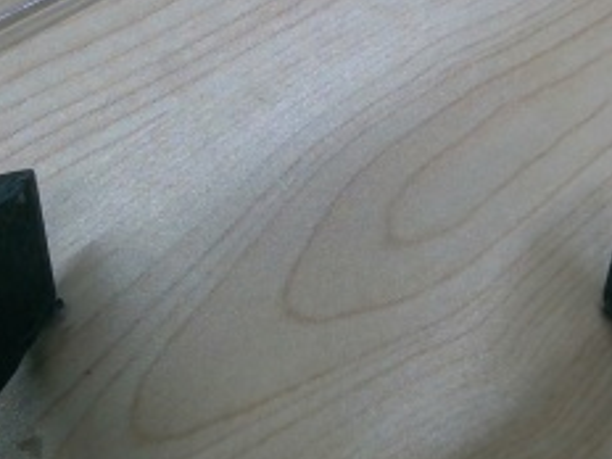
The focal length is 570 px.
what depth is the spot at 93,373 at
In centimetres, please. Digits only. 12.0
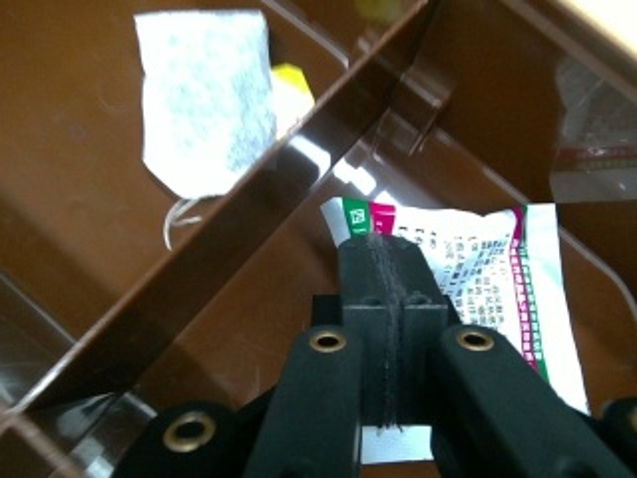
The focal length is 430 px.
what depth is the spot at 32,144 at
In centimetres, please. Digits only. 13.3
